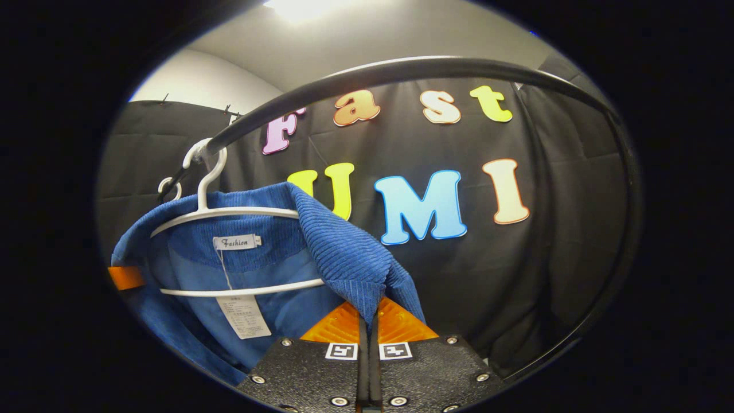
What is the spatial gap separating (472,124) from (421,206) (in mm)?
493

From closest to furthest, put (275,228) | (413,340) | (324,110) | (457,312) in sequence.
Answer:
(413,340)
(275,228)
(457,312)
(324,110)

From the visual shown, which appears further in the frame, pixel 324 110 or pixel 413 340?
pixel 324 110

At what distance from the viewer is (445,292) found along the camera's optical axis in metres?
0.622

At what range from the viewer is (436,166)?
2.200ft

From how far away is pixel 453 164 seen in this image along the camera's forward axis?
2.156 ft

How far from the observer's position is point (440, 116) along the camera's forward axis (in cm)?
66.7

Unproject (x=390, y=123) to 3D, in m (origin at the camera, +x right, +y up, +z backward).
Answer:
(0.096, 0.429, -0.703)

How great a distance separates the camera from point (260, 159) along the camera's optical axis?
2.639 feet

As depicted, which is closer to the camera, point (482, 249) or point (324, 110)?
point (482, 249)

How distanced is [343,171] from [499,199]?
658mm

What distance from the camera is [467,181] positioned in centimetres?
64.2

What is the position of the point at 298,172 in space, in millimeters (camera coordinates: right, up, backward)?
(-317, 198, -774)

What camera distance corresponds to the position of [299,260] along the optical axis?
0.181m

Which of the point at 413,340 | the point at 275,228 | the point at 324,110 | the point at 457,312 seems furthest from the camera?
the point at 324,110

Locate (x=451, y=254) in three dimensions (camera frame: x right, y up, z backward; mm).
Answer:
(321, -193, -639)

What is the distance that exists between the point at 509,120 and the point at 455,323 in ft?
3.594

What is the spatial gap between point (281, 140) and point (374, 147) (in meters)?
0.484

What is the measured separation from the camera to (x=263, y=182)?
0.796 m

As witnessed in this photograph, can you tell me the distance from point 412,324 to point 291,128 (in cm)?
98.3

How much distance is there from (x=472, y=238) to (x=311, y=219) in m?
0.664

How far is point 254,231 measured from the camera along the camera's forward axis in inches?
6.70
